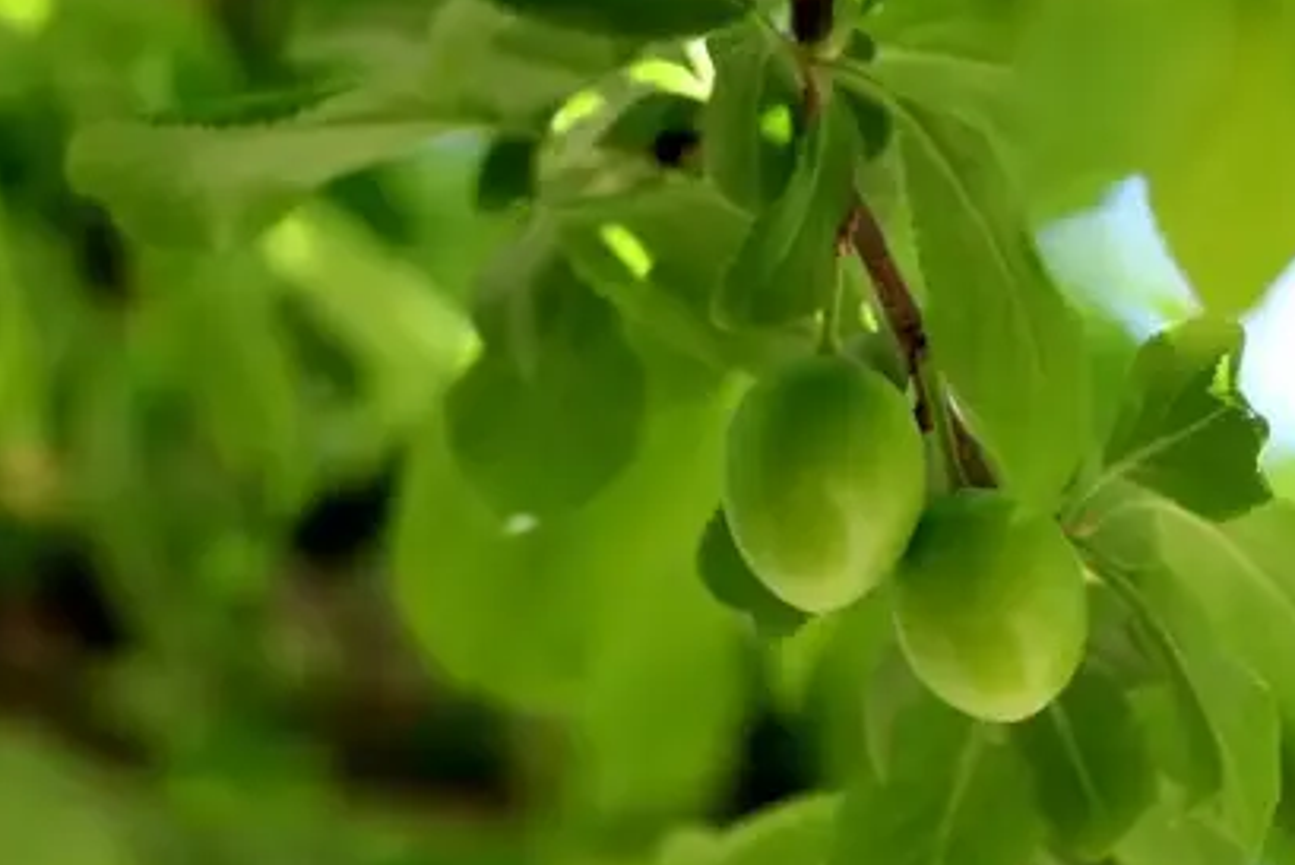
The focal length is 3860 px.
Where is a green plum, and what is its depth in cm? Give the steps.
Position in the image: (992, 606)
Edges: (964, 492), (1017, 720)
Apparent size = √((1017 - 964)² + (720 - 492)²) = 234 px
Actual size ≈ 2.2 cm
Distance from the camera = focal length · actual size / apparent size = 3860 · 2.2 / 234 = 36.3 cm
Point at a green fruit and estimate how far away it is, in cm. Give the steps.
Position in the image: (821, 483)
Edges: (818, 613), (827, 356)
Apparent size = √((827 - 818)² + (613 - 356)²) = 257 px
Actual size ≈ 2.4 cm
Distance from the camera = focal length · actual size / apparent size = 3860 · 2.4 / 257 = 36.0 cm
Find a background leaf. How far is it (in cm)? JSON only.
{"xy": [935, 834], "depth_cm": 39.5}
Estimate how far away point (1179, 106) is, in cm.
33.6
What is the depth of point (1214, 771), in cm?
37.9
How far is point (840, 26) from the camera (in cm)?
39.0
